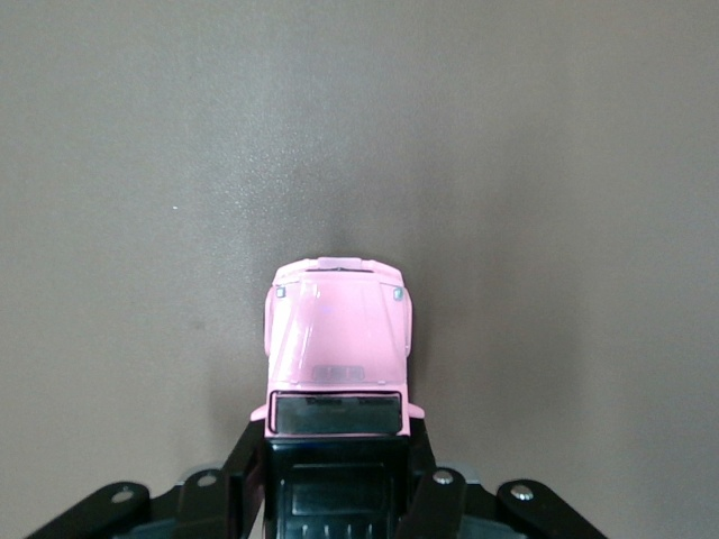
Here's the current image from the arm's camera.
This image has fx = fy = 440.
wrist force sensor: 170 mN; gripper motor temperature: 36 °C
what is distance of the spot at pixel (155, 294) to the camera
In inches, please.
6.6 inches
Is the camera more than 10 inches away from the spot at pixel (10, 341)? Return a boolean.
False
So how far away from us is the spot at pixel (106, 85) in this picture? In inches, please.
6.4 inches
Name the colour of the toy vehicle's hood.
Light pink
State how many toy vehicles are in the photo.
There is one toy vehicle.
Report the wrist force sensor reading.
The wrist force sensor reads 170 mN.
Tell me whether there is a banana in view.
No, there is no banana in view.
Need the closer of the spot at pixel (90, 66) and the jeep at (337, 337) to the camera.
The jeep at (337, 337)
